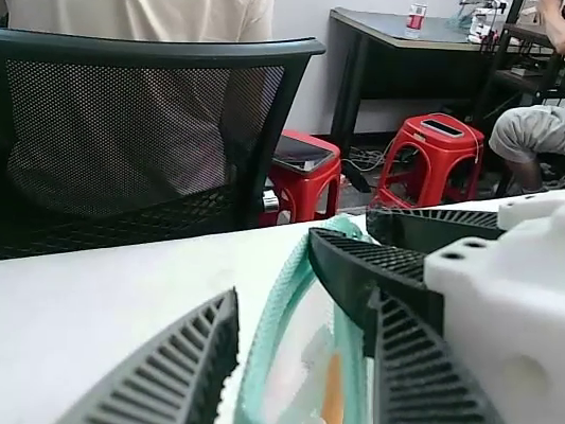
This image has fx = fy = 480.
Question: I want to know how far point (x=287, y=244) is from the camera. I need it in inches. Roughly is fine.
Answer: roughly 20 in

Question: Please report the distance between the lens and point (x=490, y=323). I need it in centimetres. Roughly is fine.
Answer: roughly 10 cm

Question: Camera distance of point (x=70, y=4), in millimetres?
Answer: roughly 616 mm

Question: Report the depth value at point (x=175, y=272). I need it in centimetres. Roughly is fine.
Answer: roughly 45 cm

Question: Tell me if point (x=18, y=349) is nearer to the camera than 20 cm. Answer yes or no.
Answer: no

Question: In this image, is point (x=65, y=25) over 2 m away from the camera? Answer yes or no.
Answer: no

